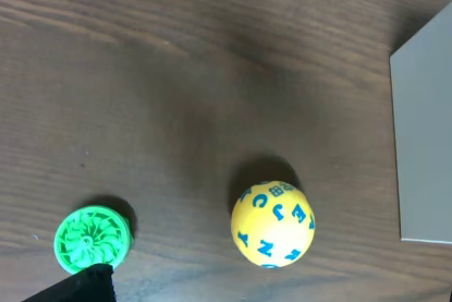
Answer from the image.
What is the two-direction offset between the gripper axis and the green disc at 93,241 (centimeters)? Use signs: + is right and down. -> [-13.4, 9.4]
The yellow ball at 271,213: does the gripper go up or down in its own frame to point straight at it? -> down
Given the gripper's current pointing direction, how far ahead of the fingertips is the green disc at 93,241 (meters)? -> 0.133
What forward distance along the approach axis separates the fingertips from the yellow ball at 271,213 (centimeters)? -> 13.9
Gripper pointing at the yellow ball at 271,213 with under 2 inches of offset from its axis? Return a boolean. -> false
